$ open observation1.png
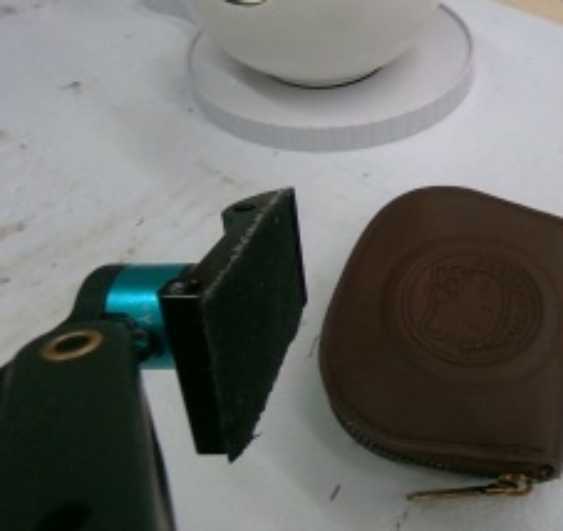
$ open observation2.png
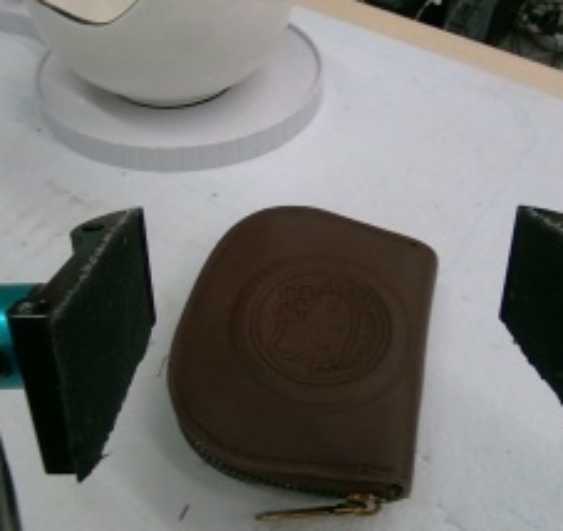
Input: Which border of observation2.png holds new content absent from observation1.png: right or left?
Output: right
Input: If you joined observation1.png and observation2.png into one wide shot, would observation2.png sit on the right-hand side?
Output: yes
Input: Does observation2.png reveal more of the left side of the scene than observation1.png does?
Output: no
